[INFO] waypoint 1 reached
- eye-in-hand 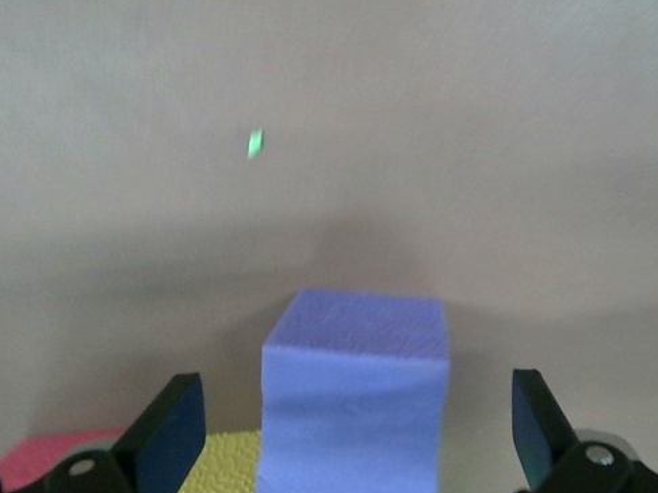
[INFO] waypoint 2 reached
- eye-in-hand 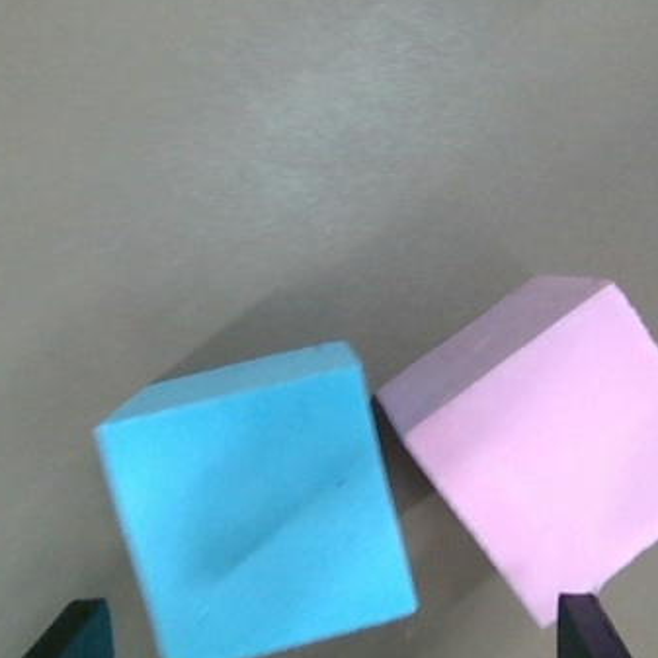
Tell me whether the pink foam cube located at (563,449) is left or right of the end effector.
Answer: Right.
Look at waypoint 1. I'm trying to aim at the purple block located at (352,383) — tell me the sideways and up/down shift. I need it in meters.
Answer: Left by 0.002 m, down by 0.001 m.
